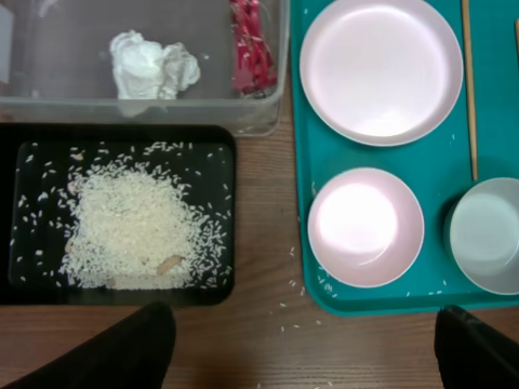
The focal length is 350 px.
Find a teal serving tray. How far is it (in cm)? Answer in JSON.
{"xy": [429, 162], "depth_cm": 41.1}
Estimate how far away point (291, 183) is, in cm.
40.9
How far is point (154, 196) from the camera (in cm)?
39.6
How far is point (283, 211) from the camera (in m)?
0.406
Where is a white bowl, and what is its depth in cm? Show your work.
Position in the image: (382, 66)
Endpoints: (301, 72), (463, 72)
Span in the image = 463 - 301 = 162 px
Actual span ≈ 18.5 cm
Distance from the camera = focal length · actual span / span in the image = 350 · 18.5 / 162 = 40.0 cm
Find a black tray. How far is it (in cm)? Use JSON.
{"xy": [7, 281], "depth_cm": 38.4}
